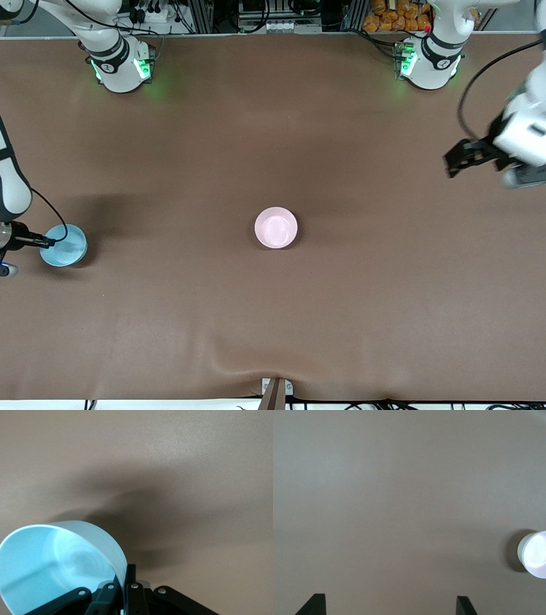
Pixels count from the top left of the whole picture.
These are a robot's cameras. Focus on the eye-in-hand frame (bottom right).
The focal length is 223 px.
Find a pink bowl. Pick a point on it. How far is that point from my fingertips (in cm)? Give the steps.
Where the fingertips would meet: at (391, 608), depth ≈ 16.4 cm
Pink bowl: at (545, 554), depth ≈ 57.1 cm
Forward = object depth - fingertip depth = 57.1 - 16.4 = 40.7 cm
Right of the fingertips ≈ 37.3 cm
Down from the fingertips ≈ 1.5 cm
Distance = √(forward² + right² + down²) = √(40.7² + 37.3² + 1.5²) = 55.2 cm
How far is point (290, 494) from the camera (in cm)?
56.8
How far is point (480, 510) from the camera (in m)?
0.581
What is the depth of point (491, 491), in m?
0.576
